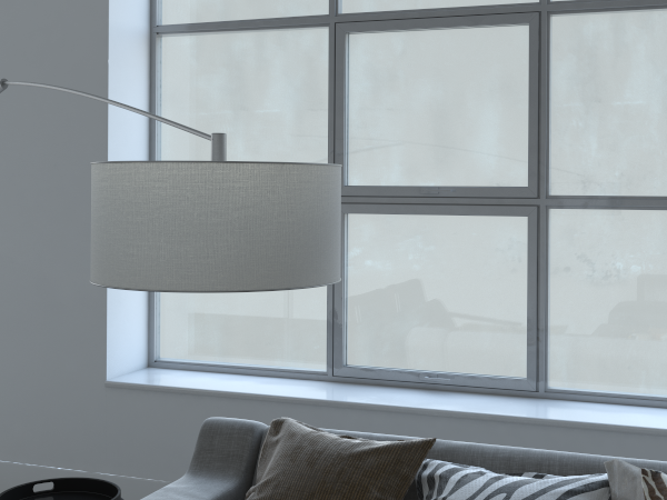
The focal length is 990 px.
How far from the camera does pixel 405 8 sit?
60.7ft

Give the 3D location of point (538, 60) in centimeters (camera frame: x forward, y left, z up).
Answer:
(386, -82, 75)

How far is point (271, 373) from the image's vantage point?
4.38 m

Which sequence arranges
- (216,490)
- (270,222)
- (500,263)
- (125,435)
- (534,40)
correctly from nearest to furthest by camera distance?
(270,222) → (216,490) → (534,40) → (125,435) → (500,263)

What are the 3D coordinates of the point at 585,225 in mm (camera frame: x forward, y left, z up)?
(19604, -5049, 501)

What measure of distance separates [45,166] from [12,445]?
1.26 metres

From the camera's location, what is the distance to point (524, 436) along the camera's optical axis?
11.9ft

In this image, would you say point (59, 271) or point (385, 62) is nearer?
point (59, 271)

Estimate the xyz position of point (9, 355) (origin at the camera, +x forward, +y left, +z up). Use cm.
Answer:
(450, 145, -47)

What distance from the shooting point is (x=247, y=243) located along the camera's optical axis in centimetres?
153

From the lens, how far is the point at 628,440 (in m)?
3.50

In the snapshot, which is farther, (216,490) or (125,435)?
(125,435)

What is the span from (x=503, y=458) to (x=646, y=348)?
17797 mm

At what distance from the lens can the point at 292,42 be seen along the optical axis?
17.1 metres

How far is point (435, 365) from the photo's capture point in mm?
18283

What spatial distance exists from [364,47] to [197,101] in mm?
3468

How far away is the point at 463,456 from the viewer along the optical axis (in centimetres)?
288

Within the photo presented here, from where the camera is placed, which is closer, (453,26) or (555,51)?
(453,26)

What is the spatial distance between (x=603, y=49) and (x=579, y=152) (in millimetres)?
2162

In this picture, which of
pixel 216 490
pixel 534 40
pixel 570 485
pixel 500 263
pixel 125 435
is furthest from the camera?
pixel 500 263

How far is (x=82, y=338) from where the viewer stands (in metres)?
4.35

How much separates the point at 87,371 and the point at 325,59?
1348 centimetres

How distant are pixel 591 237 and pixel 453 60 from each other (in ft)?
14.8
